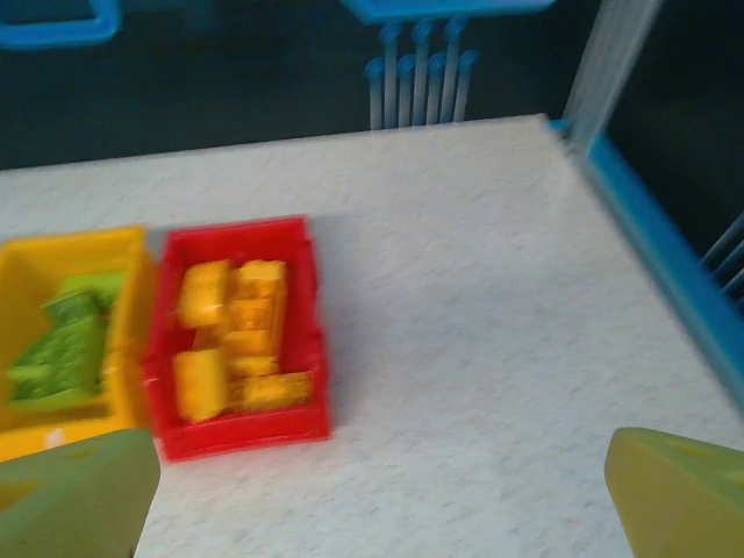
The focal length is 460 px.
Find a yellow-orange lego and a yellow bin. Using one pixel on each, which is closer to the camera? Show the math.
Yellow-orange lego: at (200, 369), depth ≈ 32.4 cm
Yellow bin: at (35, 264), depth ≈ 38.9 cm
Compare the depths: 32.4 < 38.9
Closer to the camera: yellow-orange lego
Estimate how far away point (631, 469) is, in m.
0.085
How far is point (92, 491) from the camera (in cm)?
7.4
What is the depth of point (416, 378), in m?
0.381
